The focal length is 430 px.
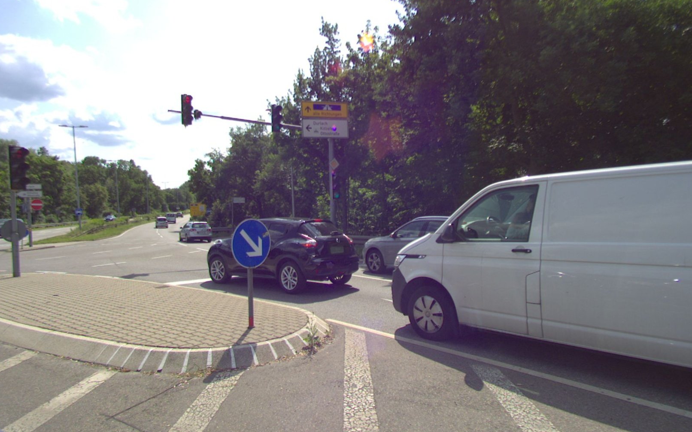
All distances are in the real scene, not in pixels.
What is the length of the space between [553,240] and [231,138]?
134ft

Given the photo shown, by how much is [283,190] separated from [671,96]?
78.0ft

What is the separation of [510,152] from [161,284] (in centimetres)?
1206

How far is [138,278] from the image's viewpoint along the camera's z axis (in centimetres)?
1170

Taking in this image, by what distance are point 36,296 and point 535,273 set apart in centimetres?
883

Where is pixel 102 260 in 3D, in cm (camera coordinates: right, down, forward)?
(-1036, 185, 1779)

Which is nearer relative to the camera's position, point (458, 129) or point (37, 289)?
point (37, 289)

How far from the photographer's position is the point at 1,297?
797cm

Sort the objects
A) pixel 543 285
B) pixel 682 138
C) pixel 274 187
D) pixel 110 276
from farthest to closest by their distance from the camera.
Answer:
pixel 274 187 > pixel 682 138 > pixel 110 276 > pixel 543 285

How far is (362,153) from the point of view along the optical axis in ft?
74.6

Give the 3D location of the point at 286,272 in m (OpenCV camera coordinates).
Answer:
(-1.23, 1.11, 8.64)

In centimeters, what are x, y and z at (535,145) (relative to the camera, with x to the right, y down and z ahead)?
(643, -234, 1488)

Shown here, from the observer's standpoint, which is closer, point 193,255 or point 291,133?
point 193,255

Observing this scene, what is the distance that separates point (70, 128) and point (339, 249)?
39971mm

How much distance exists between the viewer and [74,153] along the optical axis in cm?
3873

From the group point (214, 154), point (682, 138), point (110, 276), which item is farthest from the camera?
point (214, 154)

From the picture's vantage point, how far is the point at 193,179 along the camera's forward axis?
183 feet

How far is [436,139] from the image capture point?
17.6m

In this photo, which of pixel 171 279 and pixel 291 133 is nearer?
pixel 171 279

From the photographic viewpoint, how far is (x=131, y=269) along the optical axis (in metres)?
13.9

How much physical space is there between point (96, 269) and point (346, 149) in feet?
47.4

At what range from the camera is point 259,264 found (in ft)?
17.4

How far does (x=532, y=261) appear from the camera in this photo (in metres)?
4.33
